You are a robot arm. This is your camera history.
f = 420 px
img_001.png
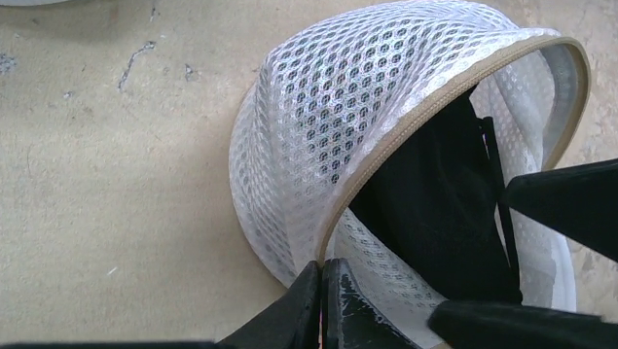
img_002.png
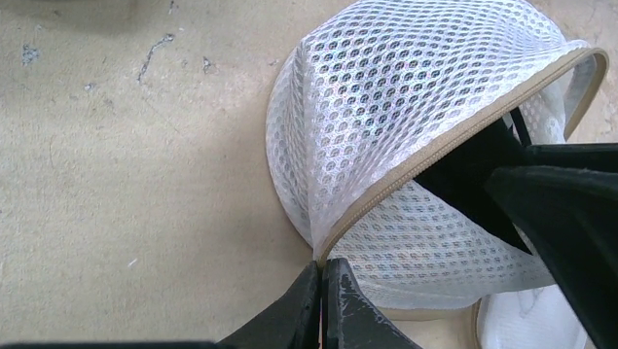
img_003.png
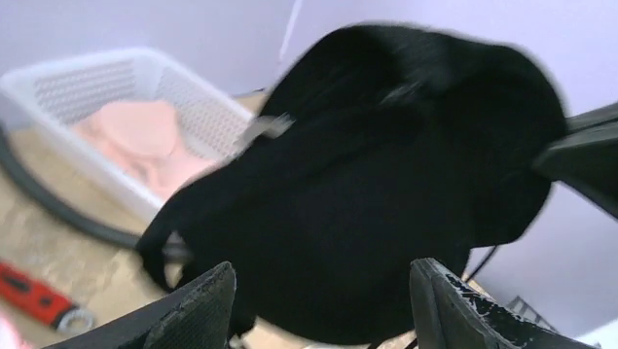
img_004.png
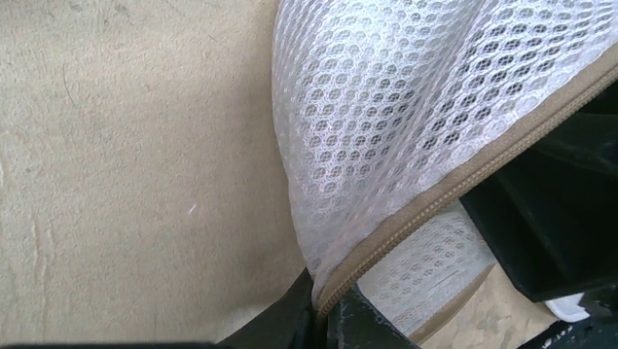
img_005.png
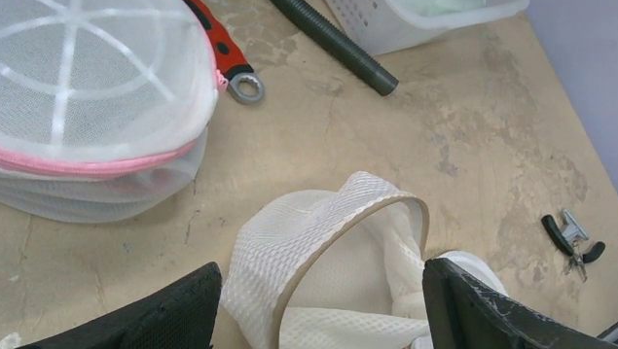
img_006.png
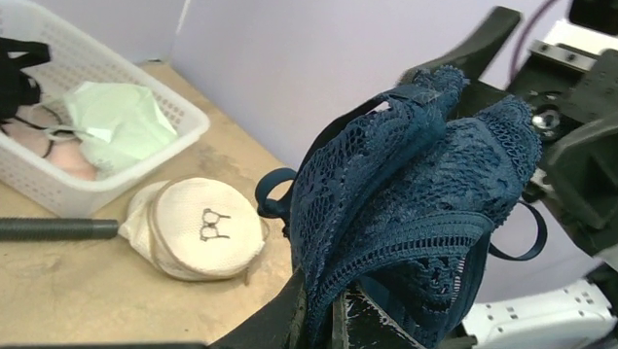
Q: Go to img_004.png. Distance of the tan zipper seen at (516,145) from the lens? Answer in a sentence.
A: The range from the camera to the tan zipper seen at (516,145) is 0.08 m.
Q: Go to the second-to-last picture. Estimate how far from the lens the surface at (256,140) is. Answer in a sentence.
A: The surface at (256,140) has a depth from the camera of 0.39 m.
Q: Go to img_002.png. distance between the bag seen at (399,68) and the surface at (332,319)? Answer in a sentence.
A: The estimated distance from the surface at (332,319) to the bag seen at (399,68) is 0.09 m.
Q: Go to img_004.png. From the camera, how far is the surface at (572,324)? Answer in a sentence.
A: The surface at (572,324) lies at roughly 0.26 m from the camera.
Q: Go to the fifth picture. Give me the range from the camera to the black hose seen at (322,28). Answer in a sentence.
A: The camera is separated from the black hose seen at (322,28) by 0.45 m.
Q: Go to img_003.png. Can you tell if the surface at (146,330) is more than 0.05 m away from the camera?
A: Yes.
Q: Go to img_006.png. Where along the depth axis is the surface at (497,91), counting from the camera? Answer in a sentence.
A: Looking through the camera, the surface at (497,91) is about 0.27 m away.
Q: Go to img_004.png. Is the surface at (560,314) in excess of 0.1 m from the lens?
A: Yes.
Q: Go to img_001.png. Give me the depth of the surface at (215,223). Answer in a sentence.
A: The depth of the surface at (215,223) is 0.21 m.
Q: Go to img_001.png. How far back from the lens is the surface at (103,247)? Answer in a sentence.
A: The surface at (103,247) appears at a camera distance of 0.18 m.
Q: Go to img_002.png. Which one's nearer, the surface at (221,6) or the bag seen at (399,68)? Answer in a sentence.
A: Comparing how far the surface at (221,6) and the bag seen at (399,68) are from the camera, the nearer is the bag seen at (399,68).
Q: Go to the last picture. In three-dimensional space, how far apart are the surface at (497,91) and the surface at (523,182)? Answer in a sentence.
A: distance from the surface at (497,91) to the surface at (523,182) is roughly 0.19 m
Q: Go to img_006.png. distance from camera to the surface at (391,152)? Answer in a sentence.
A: The surface at (391,152) sits 0.11 m from the camera.
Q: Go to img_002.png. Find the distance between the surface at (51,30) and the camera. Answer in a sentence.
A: Judging by eye, the surface at (51,30) is 0.19 m from the camera.
